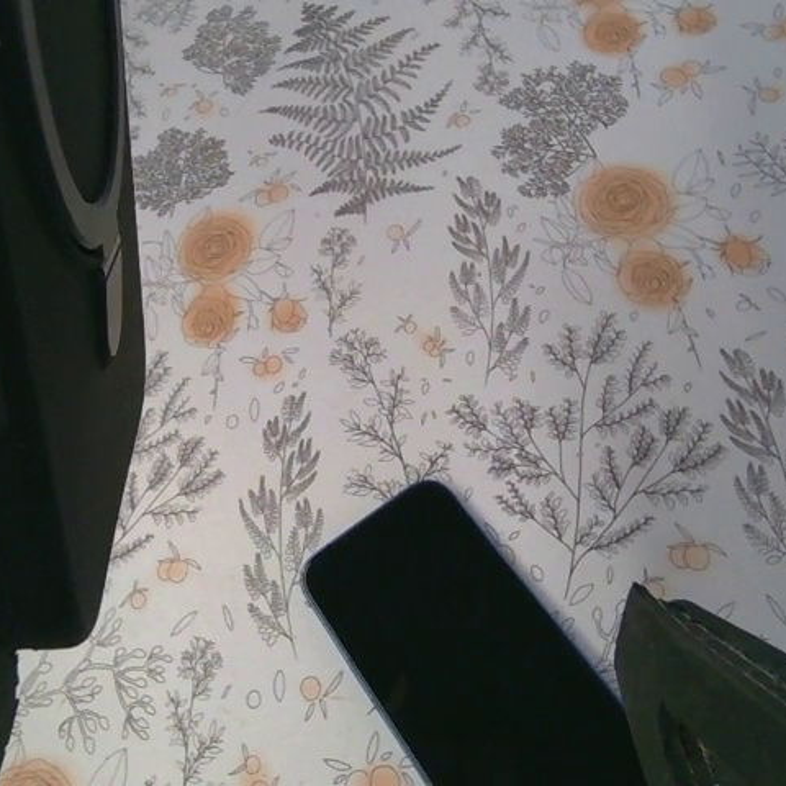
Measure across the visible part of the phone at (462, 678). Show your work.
True span ≈ 6.9 cm
Edges: (394, 727), (551, 617)
Apparent span = √((551 - 394)² + (727 - 617)²) = 192 px
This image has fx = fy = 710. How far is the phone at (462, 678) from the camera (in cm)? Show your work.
Distance from the camera = focal length × true span / apparent span = 710 × 6.9 / 192 = 25.5 cm
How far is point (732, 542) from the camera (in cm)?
25.8
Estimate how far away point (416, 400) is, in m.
0.304
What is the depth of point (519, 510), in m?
0.278
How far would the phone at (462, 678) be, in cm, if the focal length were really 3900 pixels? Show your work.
Distance from the camera = focal length × true span / apparent span = 3900 × 6.9 / 192 = 140.2 cm
